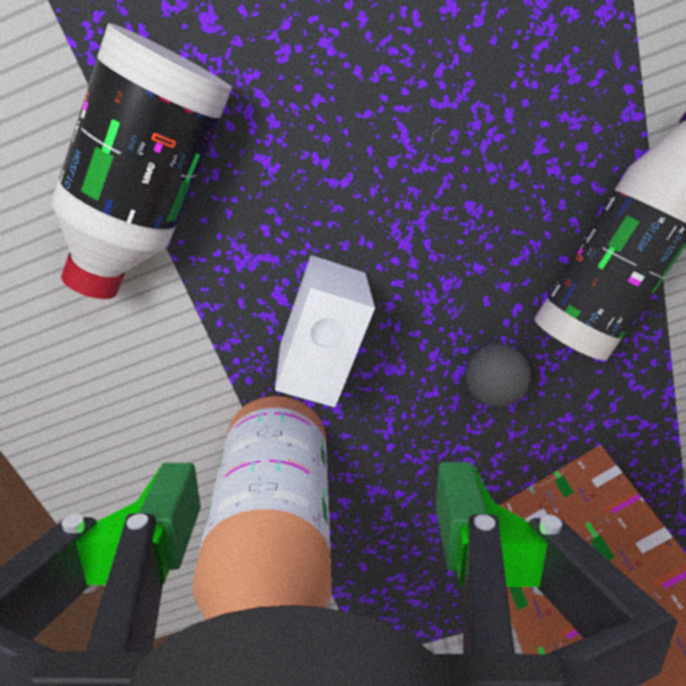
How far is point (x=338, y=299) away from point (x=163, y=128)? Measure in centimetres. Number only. 12
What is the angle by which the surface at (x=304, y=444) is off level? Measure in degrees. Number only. 90
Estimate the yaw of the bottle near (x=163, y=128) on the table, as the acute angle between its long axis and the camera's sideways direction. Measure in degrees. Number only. 63
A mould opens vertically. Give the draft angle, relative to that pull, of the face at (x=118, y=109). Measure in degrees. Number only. 74
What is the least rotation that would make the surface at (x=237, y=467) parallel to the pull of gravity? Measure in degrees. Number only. 0
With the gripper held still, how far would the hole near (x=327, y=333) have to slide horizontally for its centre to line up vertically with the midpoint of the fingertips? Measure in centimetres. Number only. 2
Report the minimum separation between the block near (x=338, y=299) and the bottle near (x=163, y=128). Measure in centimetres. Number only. 8
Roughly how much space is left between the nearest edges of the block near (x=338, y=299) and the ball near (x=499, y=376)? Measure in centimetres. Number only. 8
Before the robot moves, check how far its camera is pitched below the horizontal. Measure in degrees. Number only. 65
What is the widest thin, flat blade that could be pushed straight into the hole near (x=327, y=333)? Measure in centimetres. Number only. 2
